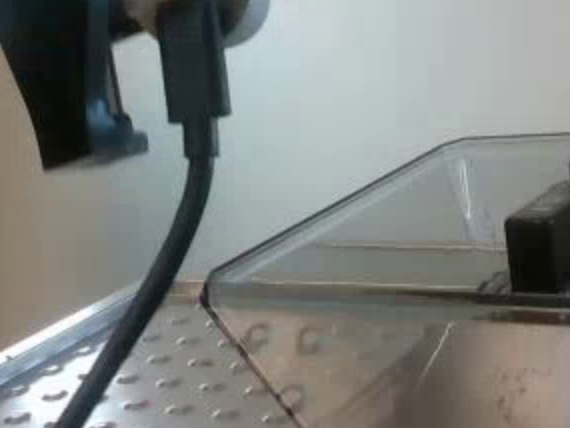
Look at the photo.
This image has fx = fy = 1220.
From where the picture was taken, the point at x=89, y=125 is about twelve inches away.
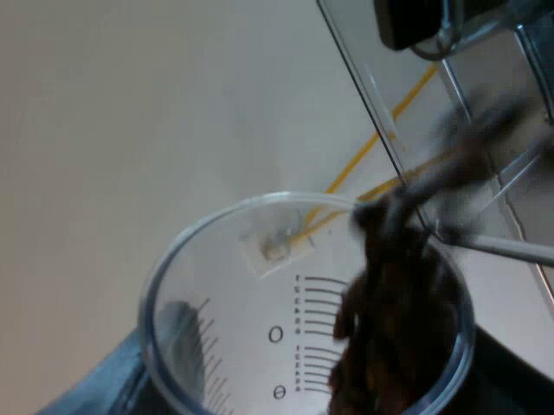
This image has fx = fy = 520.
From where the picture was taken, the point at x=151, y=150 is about thirty-two inches away.
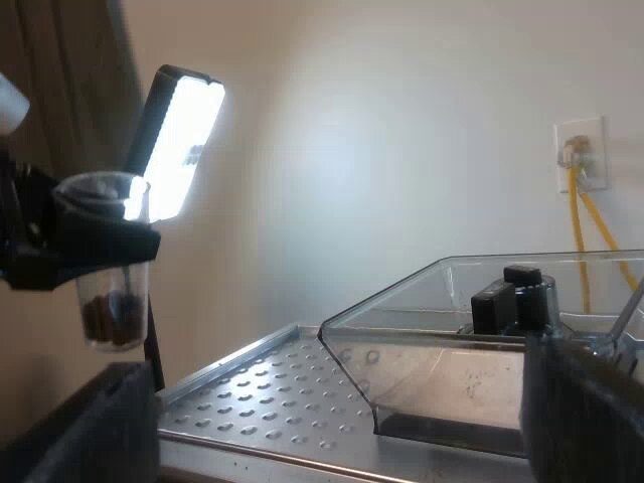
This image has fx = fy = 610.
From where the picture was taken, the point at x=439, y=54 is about forty-three inches away.
